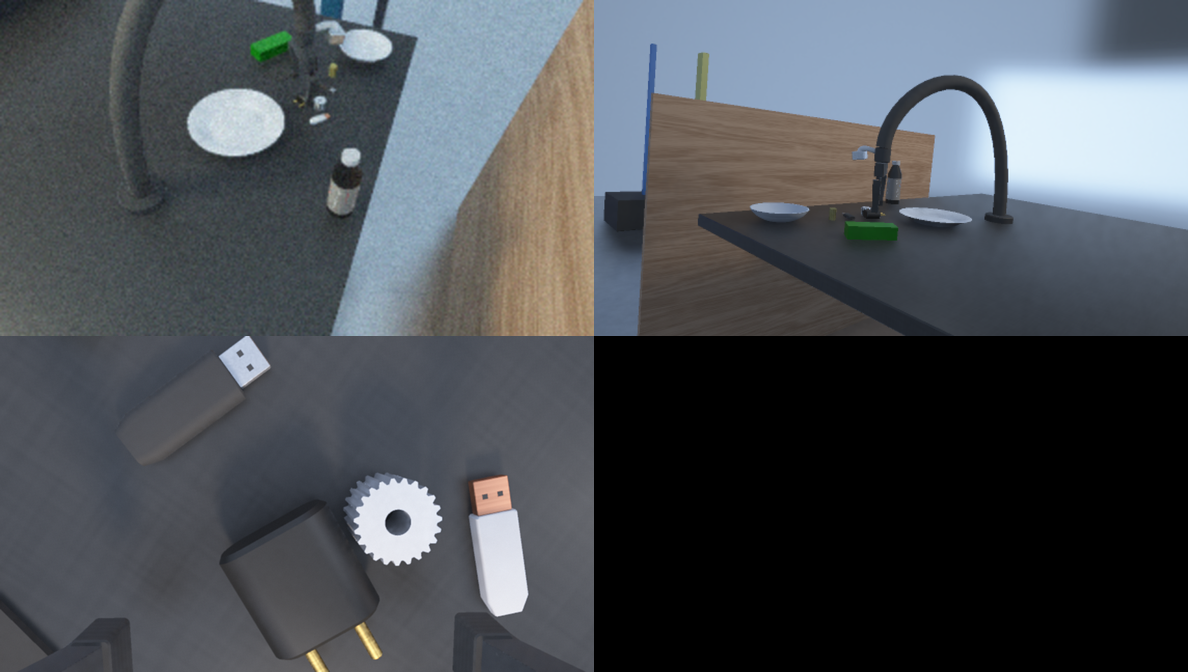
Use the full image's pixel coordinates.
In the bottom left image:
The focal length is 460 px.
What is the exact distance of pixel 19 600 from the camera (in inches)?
6.41

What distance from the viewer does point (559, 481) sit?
0.538ft

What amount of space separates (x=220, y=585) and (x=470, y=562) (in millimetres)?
90

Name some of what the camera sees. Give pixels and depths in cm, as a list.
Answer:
- gear (400, 524): 14.9 cm
- plug (497, 546): 15.9 cm
- charger (302, 584): 14.3 cm

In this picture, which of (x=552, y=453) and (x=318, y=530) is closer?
(x=318, y=530)

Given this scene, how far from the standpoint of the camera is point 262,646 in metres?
0.168

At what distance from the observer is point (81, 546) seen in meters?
0.161

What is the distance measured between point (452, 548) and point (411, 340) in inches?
2.88

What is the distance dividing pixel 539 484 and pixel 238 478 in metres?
0.106

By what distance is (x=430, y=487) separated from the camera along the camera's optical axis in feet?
0.533

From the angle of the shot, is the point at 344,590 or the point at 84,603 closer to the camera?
the point at 344,590

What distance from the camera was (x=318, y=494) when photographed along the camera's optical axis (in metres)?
0.161

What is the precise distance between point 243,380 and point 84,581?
0.293 feet

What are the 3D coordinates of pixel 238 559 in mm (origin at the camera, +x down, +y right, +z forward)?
(17, -18, 141)

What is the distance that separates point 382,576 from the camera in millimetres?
166

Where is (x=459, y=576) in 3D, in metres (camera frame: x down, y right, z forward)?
(0.026, 0.059, 0.167)

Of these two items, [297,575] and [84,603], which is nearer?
[297,575]

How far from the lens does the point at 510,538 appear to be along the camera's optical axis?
15.9 centimetres
